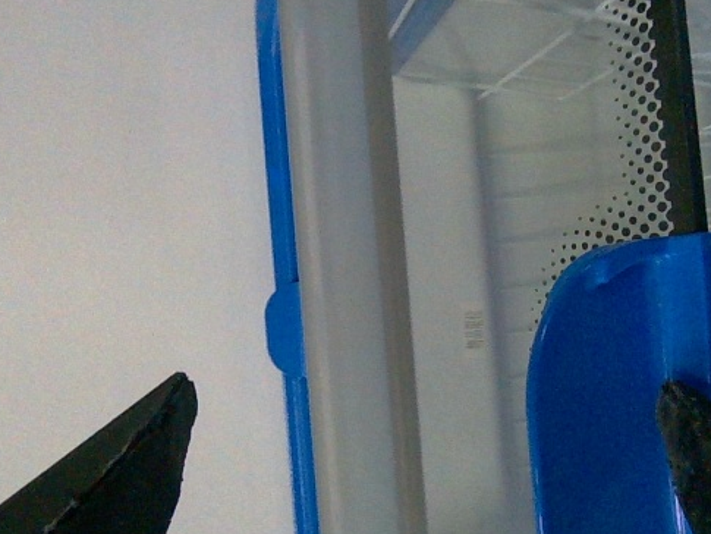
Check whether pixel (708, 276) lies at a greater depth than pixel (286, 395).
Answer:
no
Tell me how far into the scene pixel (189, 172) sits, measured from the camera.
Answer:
Roughly 54.4 centimetres from the viewpoint.
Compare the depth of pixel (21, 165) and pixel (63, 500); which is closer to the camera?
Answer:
The closer one is pixel (63, 500).
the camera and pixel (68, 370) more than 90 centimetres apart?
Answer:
no
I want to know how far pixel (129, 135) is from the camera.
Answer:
53.6 centimetres.
